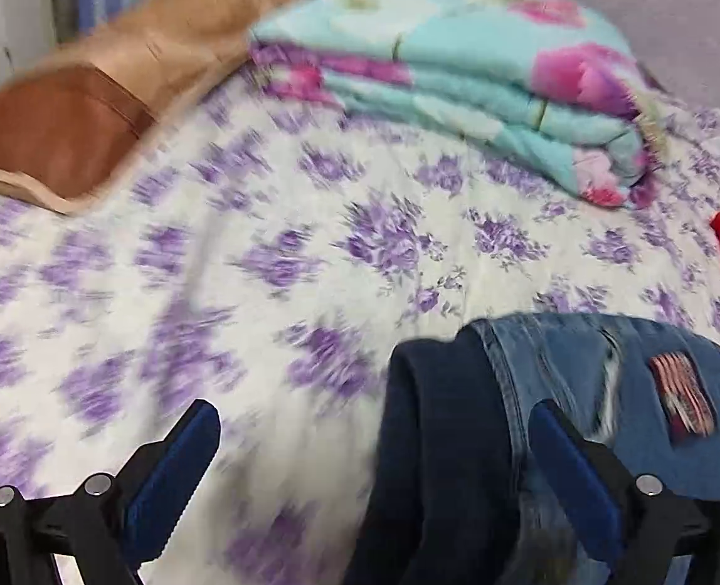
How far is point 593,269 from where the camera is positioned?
252 mm

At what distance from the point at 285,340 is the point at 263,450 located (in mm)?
62

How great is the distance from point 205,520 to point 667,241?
0.42 m

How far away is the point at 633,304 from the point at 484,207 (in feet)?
0.45

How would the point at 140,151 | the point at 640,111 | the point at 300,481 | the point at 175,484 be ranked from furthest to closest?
the point at 140,151
the point at 640,111
the point at 300,481
the point at 175,484

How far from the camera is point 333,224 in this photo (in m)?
0.26

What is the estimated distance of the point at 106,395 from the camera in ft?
0.58

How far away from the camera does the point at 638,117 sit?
0.24 metres

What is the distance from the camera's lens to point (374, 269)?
0.786 ft

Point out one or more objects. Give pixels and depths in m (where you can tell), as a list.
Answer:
- purple-flowered sheet [187,276]: 0.226 m
- brown pillow [113,99]: 0.272 m
- jeans [427,451]
- folded turquoise floral blanket [471,74]: 0.298 m

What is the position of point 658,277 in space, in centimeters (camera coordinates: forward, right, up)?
(25.0, 24.7, 1.4)

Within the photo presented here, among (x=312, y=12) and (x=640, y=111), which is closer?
(x=640, y=111)

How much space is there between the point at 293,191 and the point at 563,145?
0.24m

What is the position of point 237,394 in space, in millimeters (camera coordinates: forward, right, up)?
(187, -63, -52)

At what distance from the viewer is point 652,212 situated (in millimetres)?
300

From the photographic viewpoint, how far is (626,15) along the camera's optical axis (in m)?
0.41

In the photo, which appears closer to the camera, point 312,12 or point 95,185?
point 95,185

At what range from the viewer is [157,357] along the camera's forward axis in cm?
19.3
